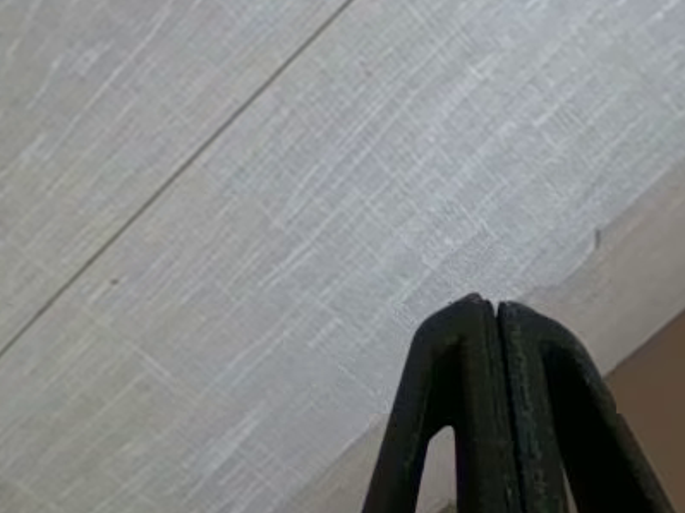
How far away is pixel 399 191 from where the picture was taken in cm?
39.5

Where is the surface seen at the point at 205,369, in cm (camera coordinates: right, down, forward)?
(-5.0, 4.2, 41.2)

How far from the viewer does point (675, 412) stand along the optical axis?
1.257 feet

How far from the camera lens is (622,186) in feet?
1.324

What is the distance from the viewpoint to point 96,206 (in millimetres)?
387

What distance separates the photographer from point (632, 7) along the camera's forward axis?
38.0 centimetres

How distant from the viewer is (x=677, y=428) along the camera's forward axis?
378 millimetres

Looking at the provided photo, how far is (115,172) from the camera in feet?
1.257

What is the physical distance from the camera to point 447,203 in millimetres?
399

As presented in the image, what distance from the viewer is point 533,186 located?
0.400 m
